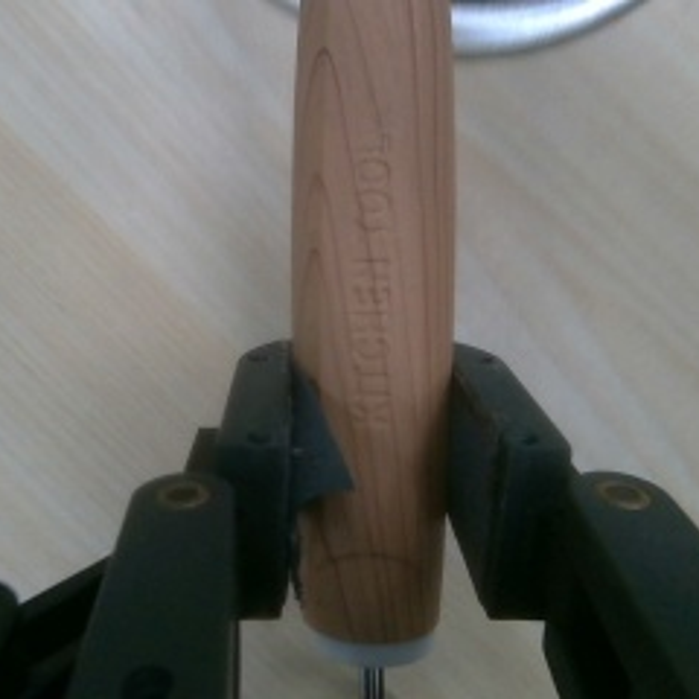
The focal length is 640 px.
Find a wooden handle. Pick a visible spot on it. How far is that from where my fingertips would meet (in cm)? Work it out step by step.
Where the fingertips would meet: pixel (354, 386), depth ≈ 11.2 cm
Wooden handle: pixel (374, 292), depth ≈ 8.7 cm
Ahead = object depth - fingertip depth = 8.7 - 11.2 = -2.5 cm
Right of the fingertips ≈ 0.1 cm
Down from the fingertips ≈ -1.4 cm
Straight-line distance = sqrt(ahead^2 + right^2 + down^2) = sqrt((-2.5)^2 + 0.1^2 + (-1.4)^2) = 2.9 cm
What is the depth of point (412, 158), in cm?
8.5
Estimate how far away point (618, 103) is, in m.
0.154
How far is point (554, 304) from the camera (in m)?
0.150
